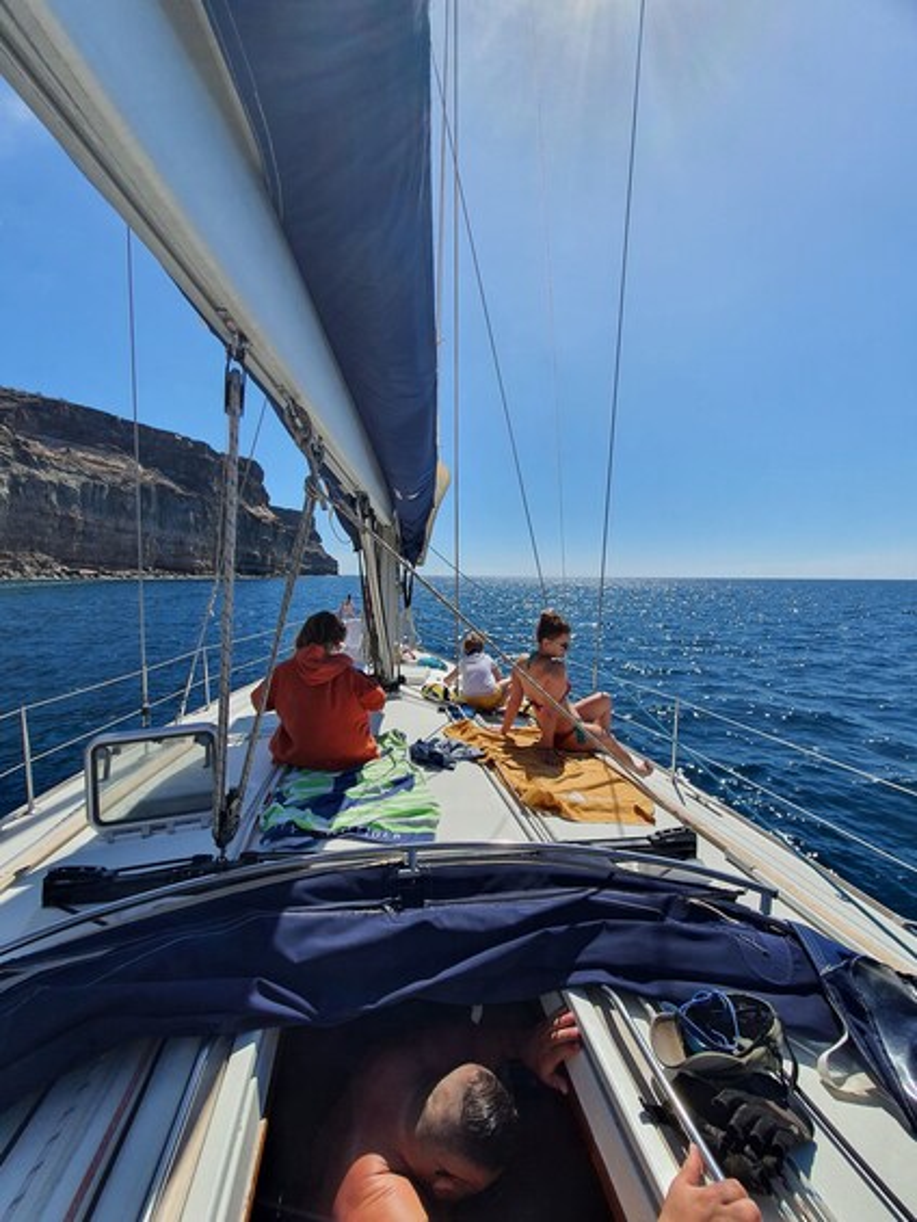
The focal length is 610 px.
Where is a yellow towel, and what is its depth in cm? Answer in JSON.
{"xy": [559, 779], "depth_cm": 294.5}
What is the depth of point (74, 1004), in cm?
146.0
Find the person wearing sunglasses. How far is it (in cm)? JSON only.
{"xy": [556, 699], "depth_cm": 327.8}
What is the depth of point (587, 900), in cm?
180.7
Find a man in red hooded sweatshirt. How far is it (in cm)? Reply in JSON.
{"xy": [321, 701], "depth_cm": 282.7}
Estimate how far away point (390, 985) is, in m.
1.63
